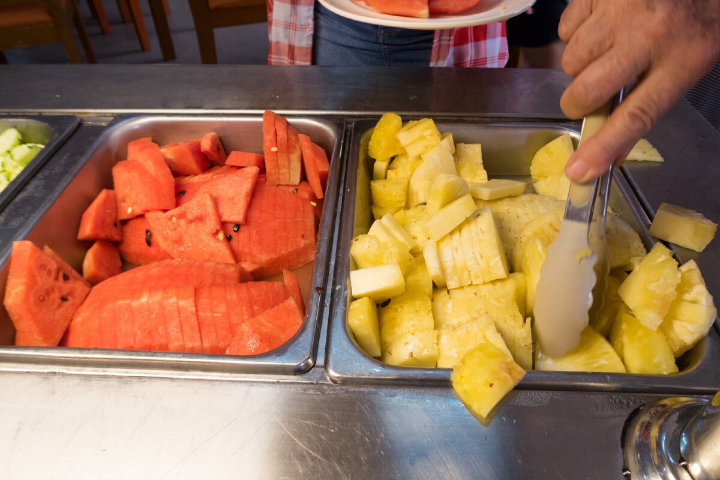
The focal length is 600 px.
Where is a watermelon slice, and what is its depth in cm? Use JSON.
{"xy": [39, 296], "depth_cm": 55.2}
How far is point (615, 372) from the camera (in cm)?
45.4
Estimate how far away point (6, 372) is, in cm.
47.1
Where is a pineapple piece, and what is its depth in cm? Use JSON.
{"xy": [583, 356], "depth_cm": 47.7}
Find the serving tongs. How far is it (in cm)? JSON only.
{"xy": [576, 258], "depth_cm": 43.8}
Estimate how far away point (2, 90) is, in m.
0.784
